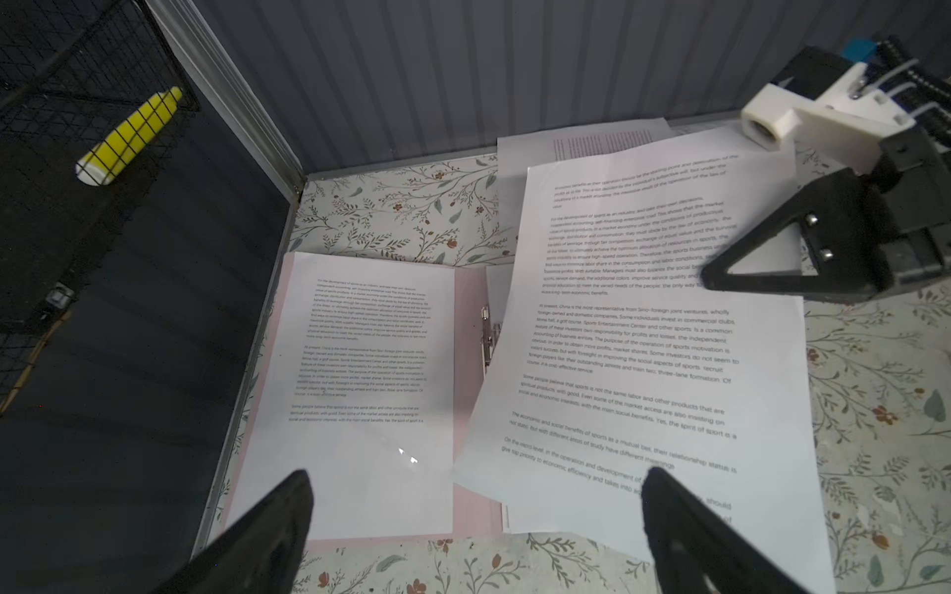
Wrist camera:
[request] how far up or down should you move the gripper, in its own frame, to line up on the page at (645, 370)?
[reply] down by 2.6 inches
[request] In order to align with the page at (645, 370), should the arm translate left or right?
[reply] right
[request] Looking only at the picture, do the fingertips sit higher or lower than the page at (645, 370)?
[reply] lower
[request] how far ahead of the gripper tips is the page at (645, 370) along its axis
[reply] 5.2 inches
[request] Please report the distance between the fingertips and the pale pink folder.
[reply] 11.9 inches
